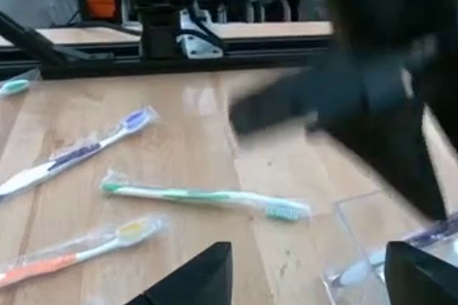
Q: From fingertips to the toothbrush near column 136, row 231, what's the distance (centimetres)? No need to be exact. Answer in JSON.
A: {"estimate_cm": 26}
